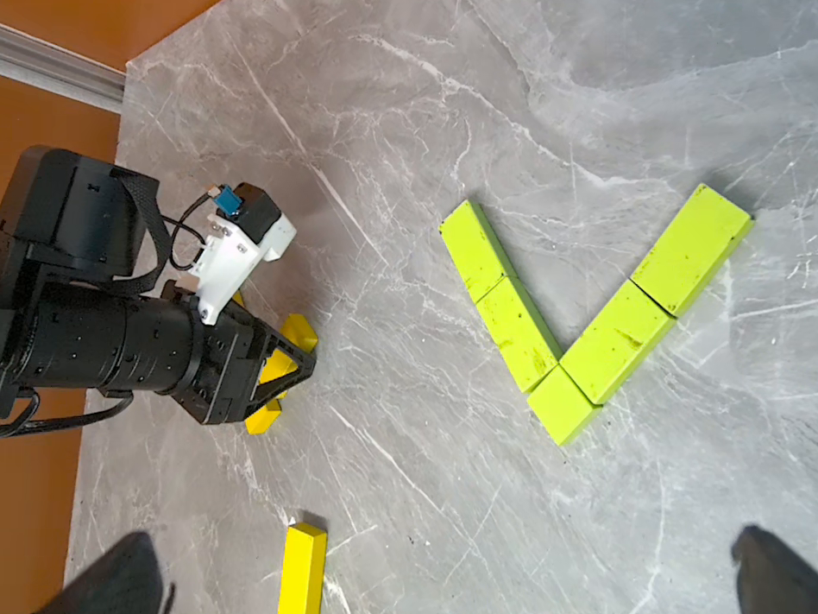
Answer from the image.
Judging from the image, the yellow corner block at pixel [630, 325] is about 6.0 cm long.
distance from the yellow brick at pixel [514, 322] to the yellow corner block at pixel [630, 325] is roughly 7.2 cm
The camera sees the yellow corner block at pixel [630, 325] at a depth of 31.2 cm.
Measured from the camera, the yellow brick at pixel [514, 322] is 35.6 cm away.
